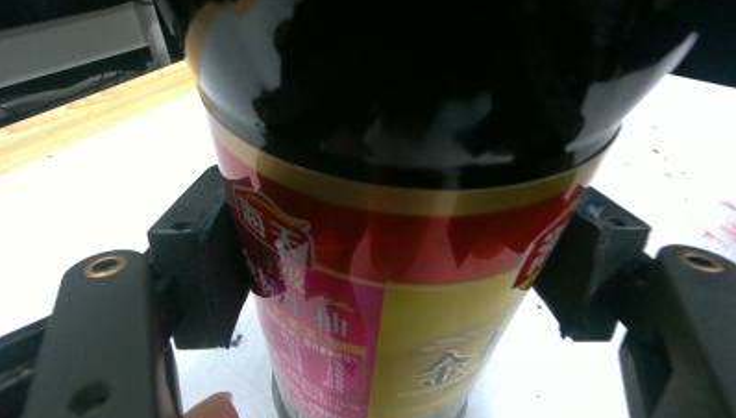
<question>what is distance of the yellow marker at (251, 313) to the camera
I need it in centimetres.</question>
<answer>no yellow marker visible</answer>
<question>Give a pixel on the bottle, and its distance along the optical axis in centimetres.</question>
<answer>(413, 296), 6.7 centimetres</answer>
